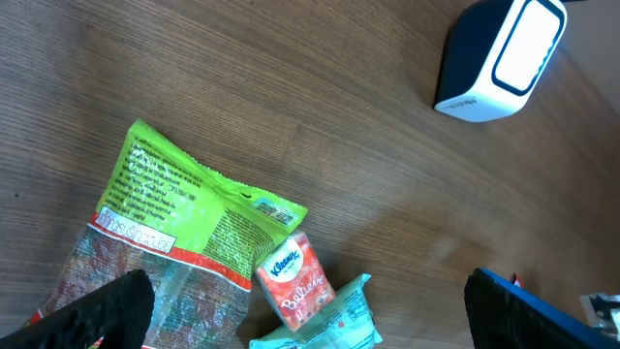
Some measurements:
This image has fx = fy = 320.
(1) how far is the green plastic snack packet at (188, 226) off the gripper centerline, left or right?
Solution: 8.1 centimeters to the left.
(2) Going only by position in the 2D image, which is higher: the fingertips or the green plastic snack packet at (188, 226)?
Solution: The green plastic snack packet at (188, 226).
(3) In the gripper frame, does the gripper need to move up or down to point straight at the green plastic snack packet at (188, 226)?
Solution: Down.
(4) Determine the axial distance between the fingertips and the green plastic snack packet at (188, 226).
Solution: 10.2 centimeters.
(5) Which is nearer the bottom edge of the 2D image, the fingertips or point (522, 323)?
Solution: Point (522, 323).
